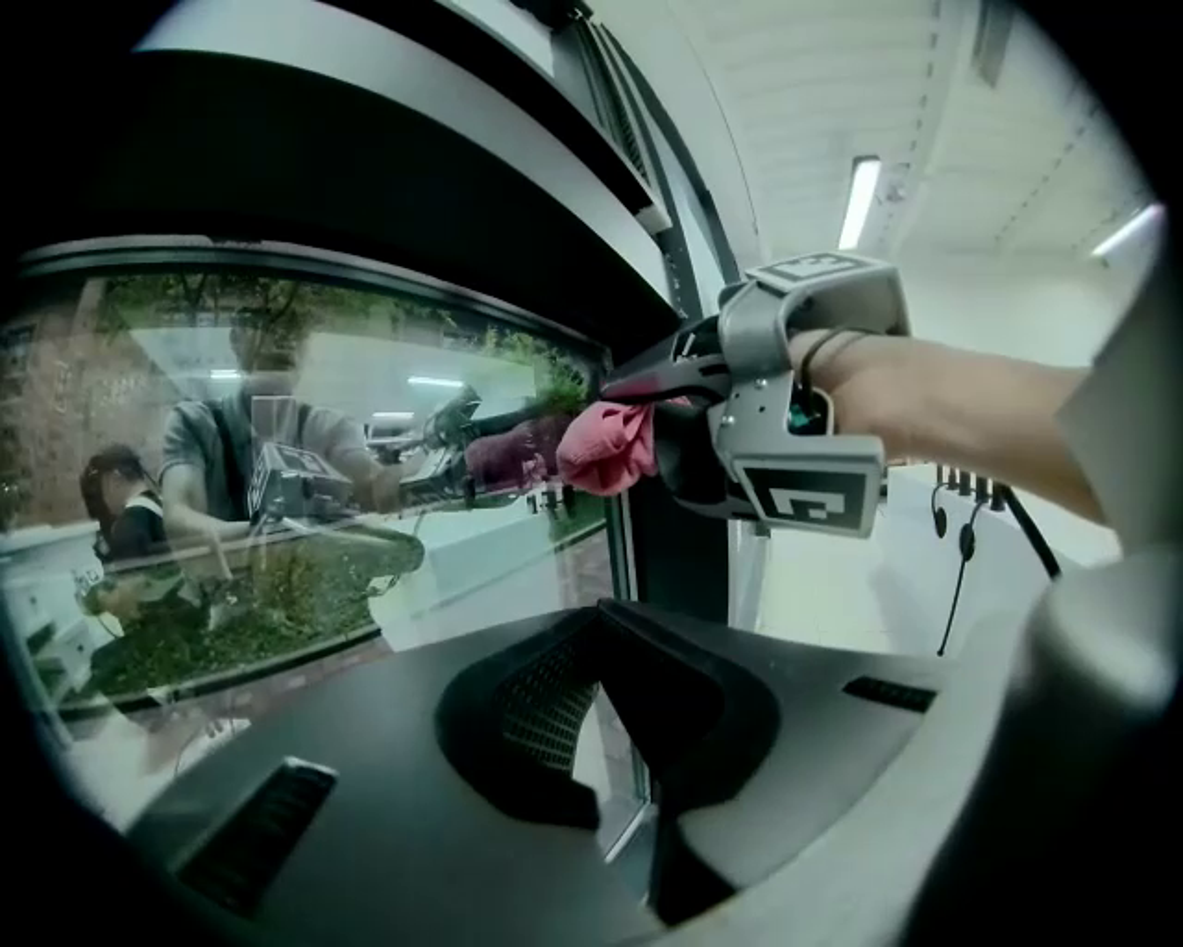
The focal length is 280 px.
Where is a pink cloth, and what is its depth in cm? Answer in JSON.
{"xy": [605, 448], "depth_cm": 16.2}
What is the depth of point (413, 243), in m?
0.103
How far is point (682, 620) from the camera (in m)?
0.085
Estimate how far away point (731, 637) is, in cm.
7.1
